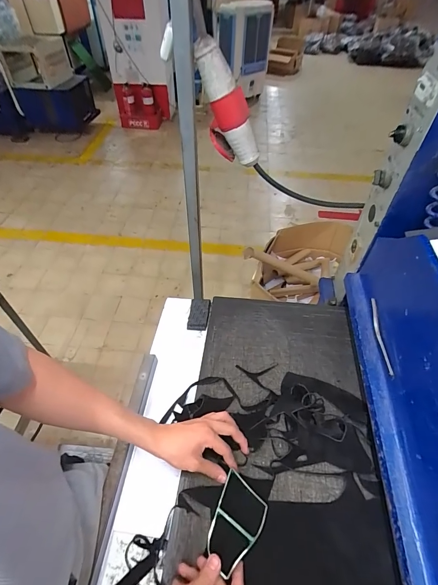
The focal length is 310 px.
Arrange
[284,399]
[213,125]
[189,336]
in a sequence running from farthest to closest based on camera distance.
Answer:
[189,336] → [213,125] → [284,399]

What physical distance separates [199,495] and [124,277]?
6.019 ft

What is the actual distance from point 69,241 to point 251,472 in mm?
2311

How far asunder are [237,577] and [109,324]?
1.70 meters

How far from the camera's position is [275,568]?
0.43m

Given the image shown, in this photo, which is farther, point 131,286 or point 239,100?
point 131,286

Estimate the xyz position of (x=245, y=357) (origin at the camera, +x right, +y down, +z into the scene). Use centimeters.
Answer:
(5.5, 13.5, 63.9)

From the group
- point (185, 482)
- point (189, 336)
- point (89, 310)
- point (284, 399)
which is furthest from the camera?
point (89, 310)

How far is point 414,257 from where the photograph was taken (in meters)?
0.44

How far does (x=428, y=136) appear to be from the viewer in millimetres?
458

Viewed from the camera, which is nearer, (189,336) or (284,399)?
(284,399)

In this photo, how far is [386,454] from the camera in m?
0.43

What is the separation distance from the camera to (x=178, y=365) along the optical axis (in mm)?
678

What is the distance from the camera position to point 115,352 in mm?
1791

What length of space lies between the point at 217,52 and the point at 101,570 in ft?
2.71

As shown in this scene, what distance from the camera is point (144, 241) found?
232.3 cm

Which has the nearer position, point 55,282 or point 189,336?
point 189,336

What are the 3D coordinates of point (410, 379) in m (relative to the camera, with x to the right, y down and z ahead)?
(0.263, 0.119, 0.421)

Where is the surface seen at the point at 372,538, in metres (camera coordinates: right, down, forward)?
(0.217, 0.346, 0.433)

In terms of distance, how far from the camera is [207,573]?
389mm

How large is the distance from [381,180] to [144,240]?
1.99m

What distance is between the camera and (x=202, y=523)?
0.46 metres

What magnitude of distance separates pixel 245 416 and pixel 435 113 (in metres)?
0.55
